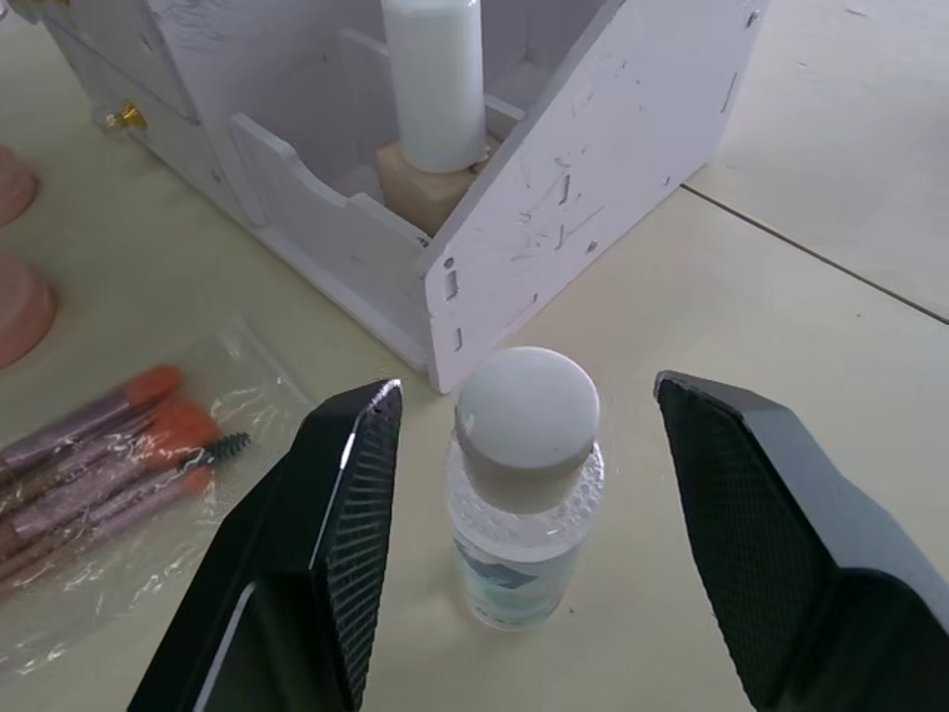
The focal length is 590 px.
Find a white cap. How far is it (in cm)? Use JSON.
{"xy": [528, 407], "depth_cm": 9.4}
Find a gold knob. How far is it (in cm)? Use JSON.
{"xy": [129, 119], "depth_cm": 26.2}
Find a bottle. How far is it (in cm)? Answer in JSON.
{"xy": [525, 459], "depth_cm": 8.8}
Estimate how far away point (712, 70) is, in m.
0.225
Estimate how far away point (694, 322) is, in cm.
24.0
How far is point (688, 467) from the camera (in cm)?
9.8
